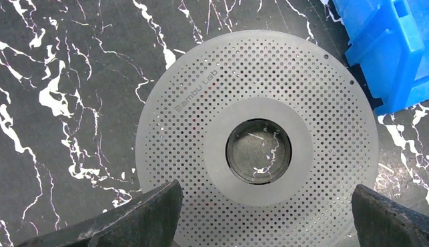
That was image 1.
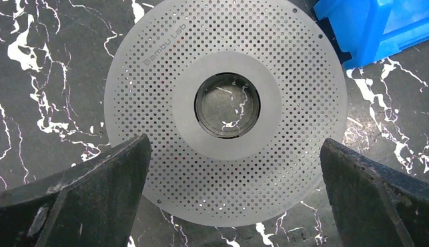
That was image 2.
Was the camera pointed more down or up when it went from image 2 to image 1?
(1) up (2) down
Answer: (1)
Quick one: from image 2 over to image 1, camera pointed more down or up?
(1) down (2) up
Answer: (2)
